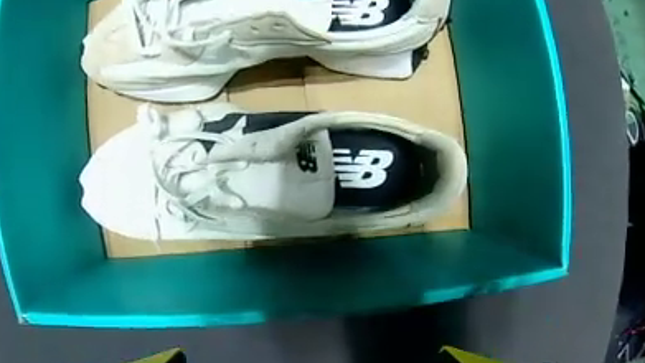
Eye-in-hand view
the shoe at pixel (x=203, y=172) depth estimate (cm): 20.9
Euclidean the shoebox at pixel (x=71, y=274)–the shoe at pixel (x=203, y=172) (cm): 15.4
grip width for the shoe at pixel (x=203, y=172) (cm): 8.3
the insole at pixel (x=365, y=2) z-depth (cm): 22.8
